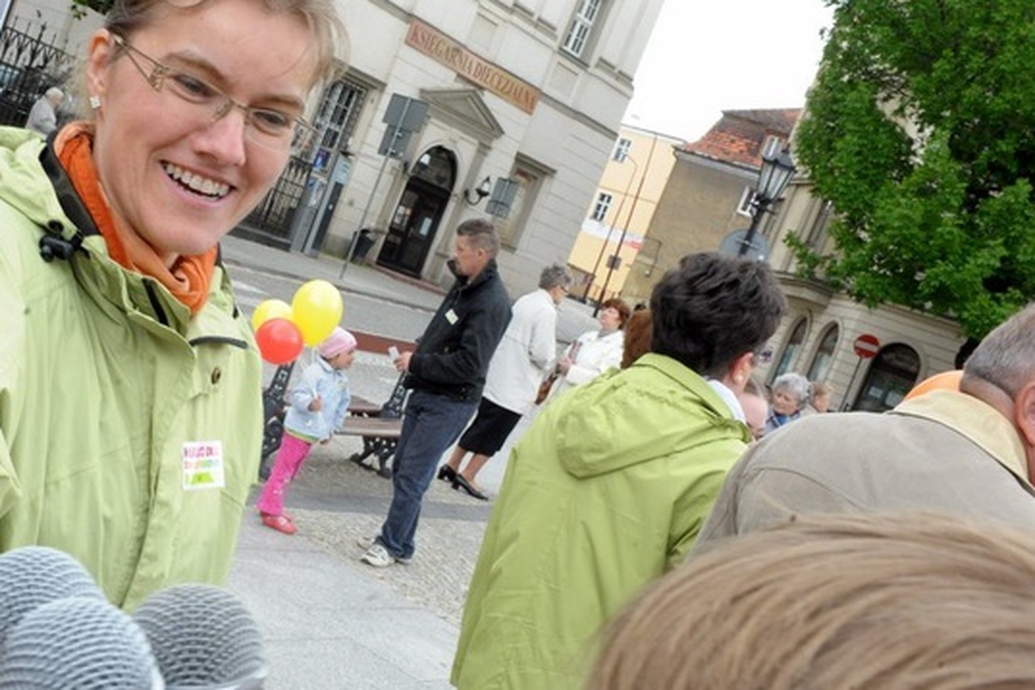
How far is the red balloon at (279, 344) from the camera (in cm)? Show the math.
Endpoints: (256, 341), (303, 341)
Physical span ~ 26.7 cm
Span in pixels = 303 - 256 = 47 px
Focal length ~ 1370 px
Distance from the camera = focal length * physical span / span in pixels = 1370 * 26.7 / 47 = 778.3 cm
